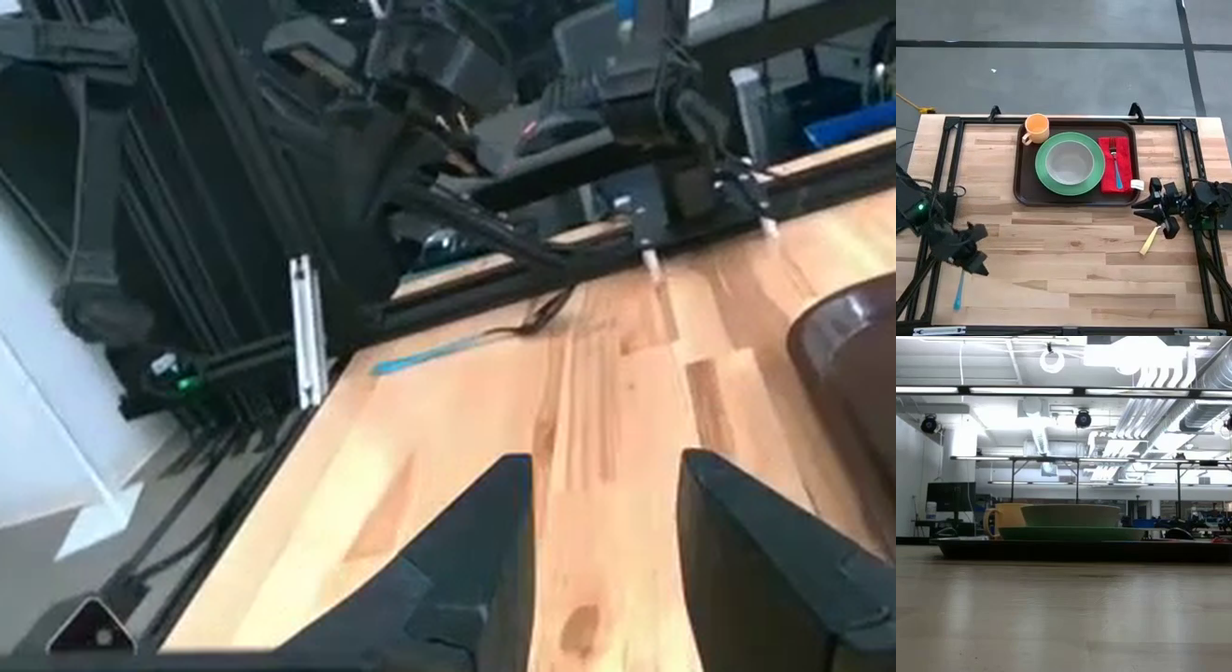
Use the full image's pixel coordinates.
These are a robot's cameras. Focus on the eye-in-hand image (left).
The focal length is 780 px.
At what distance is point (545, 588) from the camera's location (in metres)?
0.369

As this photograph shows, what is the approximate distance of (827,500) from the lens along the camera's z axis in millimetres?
343

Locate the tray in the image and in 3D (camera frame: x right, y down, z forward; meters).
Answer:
[874,434], at (0.209, 0.048, 0.361)

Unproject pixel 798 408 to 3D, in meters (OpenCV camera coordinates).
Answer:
(0.195, 0.040, 0.416)

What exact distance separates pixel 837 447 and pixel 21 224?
301.6cm

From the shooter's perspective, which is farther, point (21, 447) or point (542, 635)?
point (21, 447)

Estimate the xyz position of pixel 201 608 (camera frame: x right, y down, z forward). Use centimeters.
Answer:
(-14.6, 16.3, 47.7)

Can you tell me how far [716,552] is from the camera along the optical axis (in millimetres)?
81

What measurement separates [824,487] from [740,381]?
12.4cm

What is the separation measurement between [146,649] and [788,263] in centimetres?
51.5

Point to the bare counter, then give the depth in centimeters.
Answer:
[583,372], 56.3 centimeters

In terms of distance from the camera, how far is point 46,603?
2.462m

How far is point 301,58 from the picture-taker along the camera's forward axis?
504 mm

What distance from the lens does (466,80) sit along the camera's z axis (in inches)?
20.05

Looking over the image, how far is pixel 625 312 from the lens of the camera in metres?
0.634

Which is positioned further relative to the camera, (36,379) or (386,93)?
(36,379)

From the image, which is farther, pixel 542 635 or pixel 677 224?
pixel 677 224

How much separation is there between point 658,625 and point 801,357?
187mm

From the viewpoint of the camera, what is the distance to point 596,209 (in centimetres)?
89.9
